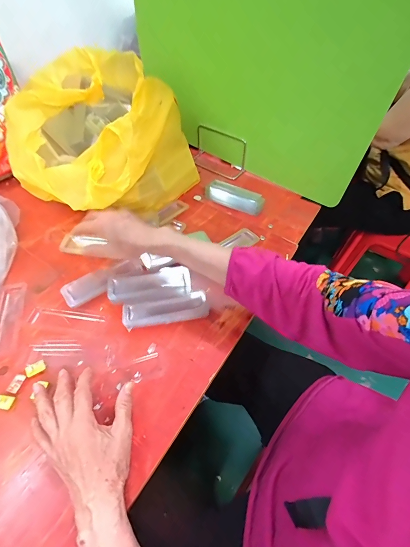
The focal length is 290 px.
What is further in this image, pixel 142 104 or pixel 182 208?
pixel 182 208

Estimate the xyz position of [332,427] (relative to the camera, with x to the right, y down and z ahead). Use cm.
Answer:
(19.5, 23.6, 44.1)

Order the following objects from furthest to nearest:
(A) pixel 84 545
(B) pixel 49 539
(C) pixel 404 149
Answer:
1. (C) pixel 404 149
2. (B) pixel 49 539
3. (A) pixel 84 545

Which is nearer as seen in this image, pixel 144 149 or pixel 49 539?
pixel 49 539

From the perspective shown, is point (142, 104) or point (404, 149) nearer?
point (142, 104)

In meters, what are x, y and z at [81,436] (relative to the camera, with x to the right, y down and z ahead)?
(-0.141, 0.186, 0.329)

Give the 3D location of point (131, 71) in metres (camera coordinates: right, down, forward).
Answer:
(-0.152, -0.418, 0.596)

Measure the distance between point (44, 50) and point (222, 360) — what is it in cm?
140.2

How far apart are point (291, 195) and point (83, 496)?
67.4 centimetres

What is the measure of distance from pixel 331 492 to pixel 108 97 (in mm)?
817

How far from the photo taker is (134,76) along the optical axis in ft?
1.995

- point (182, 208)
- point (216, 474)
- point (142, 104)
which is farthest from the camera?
point (216, 474)

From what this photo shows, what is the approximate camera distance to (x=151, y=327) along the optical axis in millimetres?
473

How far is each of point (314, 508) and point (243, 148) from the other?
0.703 metres

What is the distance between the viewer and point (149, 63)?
751mm

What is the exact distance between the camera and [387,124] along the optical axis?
2.480 ft

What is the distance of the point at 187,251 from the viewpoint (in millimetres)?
424

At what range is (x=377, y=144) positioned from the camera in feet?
2.514

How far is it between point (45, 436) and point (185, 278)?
29.5 cm

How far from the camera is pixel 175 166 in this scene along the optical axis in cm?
65.3

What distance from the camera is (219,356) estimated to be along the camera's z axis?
1.478ft

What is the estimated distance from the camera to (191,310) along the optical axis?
1.619 ft

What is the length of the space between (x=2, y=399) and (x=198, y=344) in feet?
0.930
